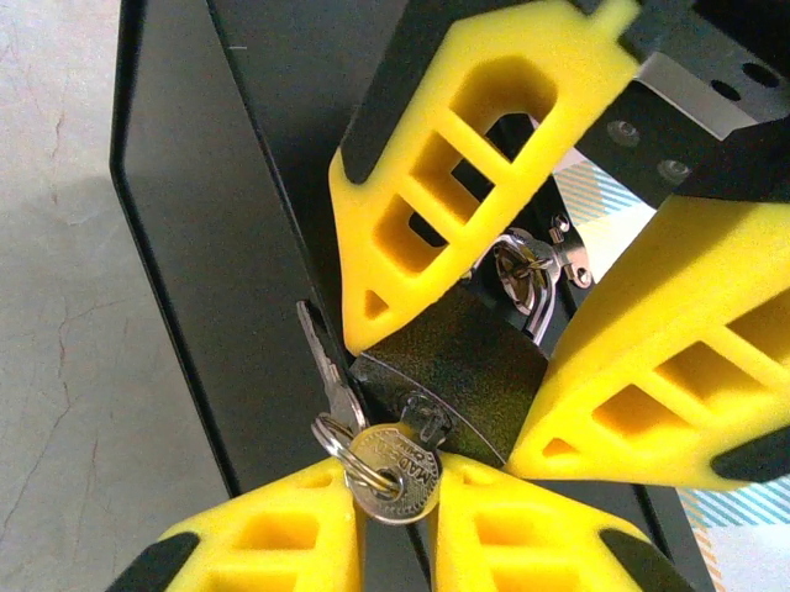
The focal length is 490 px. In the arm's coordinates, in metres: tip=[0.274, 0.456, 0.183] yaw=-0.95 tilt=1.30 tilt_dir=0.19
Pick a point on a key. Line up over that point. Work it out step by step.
Key: pixel (407, 474)
Where the gripper would land: (397, 480)
Error right in the picture ≈ -0.010 m (as if seen from straight overhead; perspective puts the point's pixel right of the landing spot)
Error up in the picture ≈ -0.002 m
Picture right, in the arm's axes = (cos(yaw), sin(yaw)) = (cos(-0.95), sin(-0.95)) = (0.582, -0.813)
Picture up, in the arm's axes = (-sin(yaw), cos(yaw)) = (0.813, 0.582)
Move = error right × picture right + error up × picture up = -0.010 × (0.582, -0.813) + (-0.002) × (0.813, 0.582) = (-0.007, 0.007) m
Target = tip + move = (0.274, 0.456) + (-0.007, 0.007) = (0.267, 0.463) m
Length of the move = √((-0.007)² + 0.007²) = 0.010 m
Lined up already (within 0.02 m)? 0.010 < 0.02, so yes
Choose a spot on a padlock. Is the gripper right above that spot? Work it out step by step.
Padlock: pixel (451, 376)
Where the gripper would land: (397, 480)
Error right in the picture ≈ -0.008 m (as if seen from straight overhead; perspective puts the point's pixel right of the landing spot)
Error up in the picture ≈ 0.014 m
Picture right, in the arm's axes = (cos(yaw), sin(yaw)) = (cos(-0.95), sin(-0.95)) = (0.582, -0.813)
Picture up, in the arm's axes = (-sin(yaw), cos(yaw)) = (0.813, 0.582)
Move = error right × picture right + error up × picture up = -0.008 × (0.582, -0.813) + 0.014 × (0.813, 0.582) = (0.007, 0.015) m
Target = tip + move = (0.274, 0.456) + (0.007, 0.015) = (0.281, 0.471) m
Length of the move = √(0.007² + 0.015²) = 0.017 m
Lined up (within 0.02 m)? 0.017 < 0.02, so yes
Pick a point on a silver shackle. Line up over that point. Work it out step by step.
Silver shackle: pixel (547, 302)
Where the gripper would land: (397, 480)
Error right in the picture ≈ 0.046 m
Error up in the picture ≈ 0.057 m
Picture right, in the arm's axes = (cos(yaw), sin(yaw)) = (cos(-0.95), sin(-0.95)) = (0.582, -0.813)
Picture up, in the arm's axes = (-sin(yaw), cos(yaw)) = (0.813, 0.582)
Move = error right × picture right + error up × picture up = 0.046 × (0.582, -0.813) + 0.057 × (0.813, 0.582) = (0.073, -0.004) m
Target = tip + move = (0.274, 0.456) + (0.073, -0.004) = (0.347, 0.452) m
Length of the move = √(0.073² + (-0.004)²) = 0.073 m
Lined up already (within 0.02 m)? 0.073 ≥ 0.02, so no
